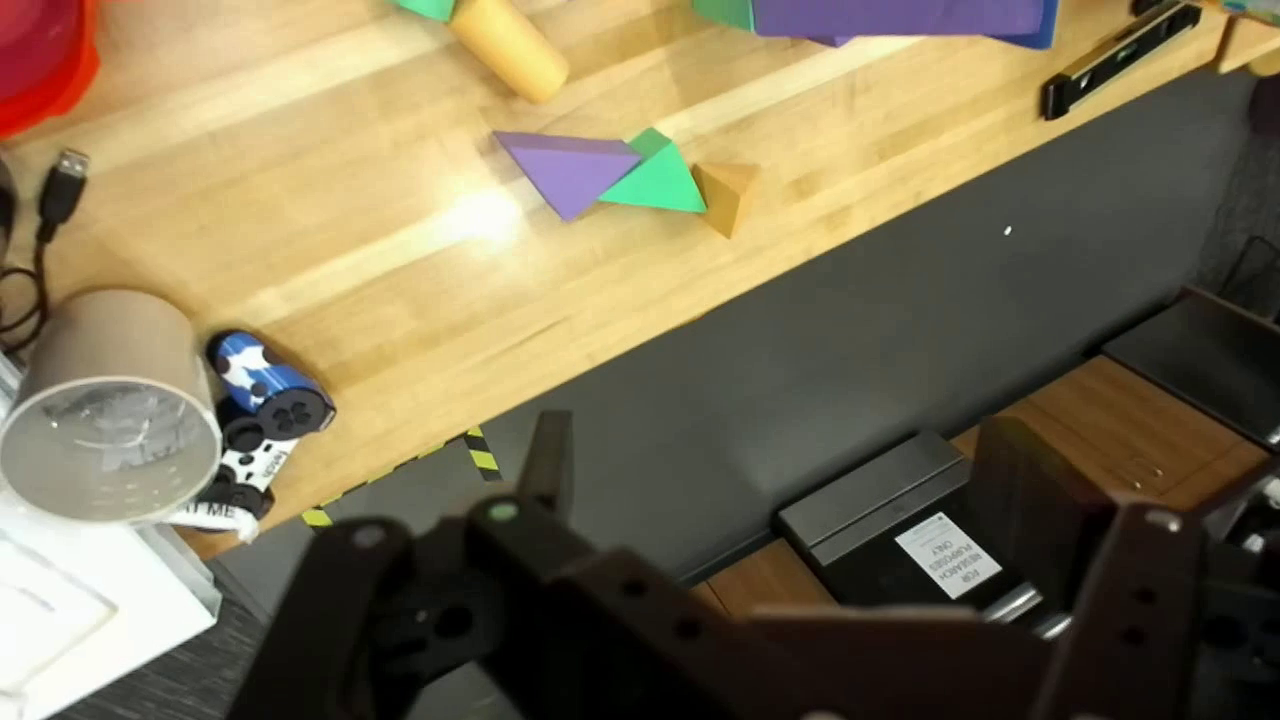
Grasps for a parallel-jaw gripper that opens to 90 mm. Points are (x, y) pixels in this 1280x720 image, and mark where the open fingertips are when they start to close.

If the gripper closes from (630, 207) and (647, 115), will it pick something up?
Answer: Yes

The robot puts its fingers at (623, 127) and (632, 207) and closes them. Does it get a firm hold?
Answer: Yes

